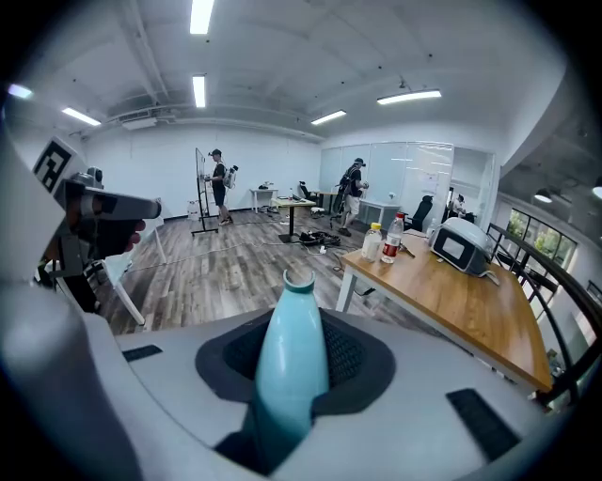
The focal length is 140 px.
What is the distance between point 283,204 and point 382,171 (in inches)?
123.83

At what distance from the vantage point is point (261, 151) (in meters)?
4.313

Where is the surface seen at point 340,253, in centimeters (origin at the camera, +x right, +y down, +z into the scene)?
(65.1, 23.5, 229.8)

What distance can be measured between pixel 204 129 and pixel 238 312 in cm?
512.9

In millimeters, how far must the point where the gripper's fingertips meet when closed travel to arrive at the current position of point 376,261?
613

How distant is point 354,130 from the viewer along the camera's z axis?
3.797 metres

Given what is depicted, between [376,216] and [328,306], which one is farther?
[376,216]

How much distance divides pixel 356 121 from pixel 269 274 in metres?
5.118

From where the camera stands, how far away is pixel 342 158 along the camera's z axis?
445.9cm

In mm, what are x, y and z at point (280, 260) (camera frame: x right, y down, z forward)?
(-286, 312, 2007)

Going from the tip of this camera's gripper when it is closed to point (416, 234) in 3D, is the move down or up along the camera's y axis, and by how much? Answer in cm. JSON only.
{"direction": "up", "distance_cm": 9.3}

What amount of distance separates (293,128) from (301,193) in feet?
7.992

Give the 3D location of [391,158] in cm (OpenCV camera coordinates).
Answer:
(242.7, -215.9, 310.6)

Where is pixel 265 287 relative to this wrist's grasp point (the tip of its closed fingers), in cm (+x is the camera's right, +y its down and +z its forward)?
(-37.5, 48.2, 137.2)

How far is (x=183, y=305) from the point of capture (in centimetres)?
108.1

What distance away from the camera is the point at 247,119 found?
343.1 cm

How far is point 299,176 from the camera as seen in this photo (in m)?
5.274

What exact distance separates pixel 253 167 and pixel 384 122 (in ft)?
13.938

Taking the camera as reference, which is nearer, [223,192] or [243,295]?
[243,295]

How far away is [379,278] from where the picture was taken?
49.0cm

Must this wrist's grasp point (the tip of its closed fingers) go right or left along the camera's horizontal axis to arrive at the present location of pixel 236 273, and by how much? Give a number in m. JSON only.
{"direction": "left", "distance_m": 0.793}

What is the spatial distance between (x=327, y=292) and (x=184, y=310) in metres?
1.450

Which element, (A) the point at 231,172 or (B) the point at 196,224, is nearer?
(A) the point at 231,172

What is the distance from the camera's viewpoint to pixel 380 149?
3.303m

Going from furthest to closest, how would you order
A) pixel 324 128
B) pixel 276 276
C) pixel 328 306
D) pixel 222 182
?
pixel 324 128
pixel 222 182
pixel 276 276
pixel 328 306

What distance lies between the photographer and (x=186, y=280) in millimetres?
1414

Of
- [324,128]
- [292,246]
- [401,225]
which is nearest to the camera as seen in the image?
[401,225]
